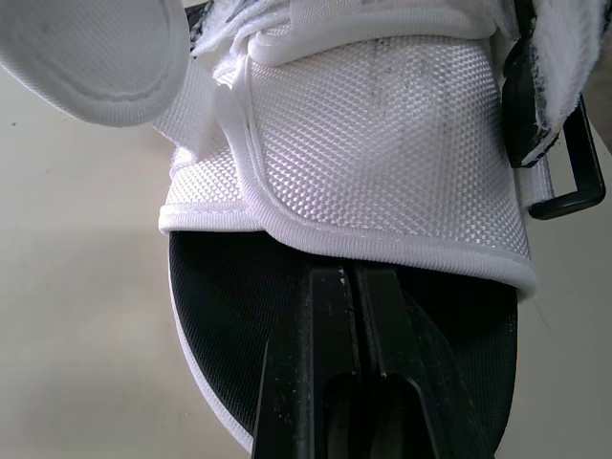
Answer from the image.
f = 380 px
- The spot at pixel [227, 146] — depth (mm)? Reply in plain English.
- The spot at pixel [227, 146] appears at a camera distance of 103 millimeters.
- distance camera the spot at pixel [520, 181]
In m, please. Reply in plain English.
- The camera sees the spot at pixel [520, 181] at a depth of 0.100 meters.
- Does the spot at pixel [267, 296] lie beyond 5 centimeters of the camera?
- yes
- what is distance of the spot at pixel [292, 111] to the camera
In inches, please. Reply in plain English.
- The estimated depth of the spot at pixel [292, 111] from the camera is 3.8 inches.
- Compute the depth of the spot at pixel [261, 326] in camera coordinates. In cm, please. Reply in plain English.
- Measured from the camera, the spot at pixel [261, 326] is 9.2 centimeters away.
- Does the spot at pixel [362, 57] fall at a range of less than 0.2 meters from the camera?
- yes
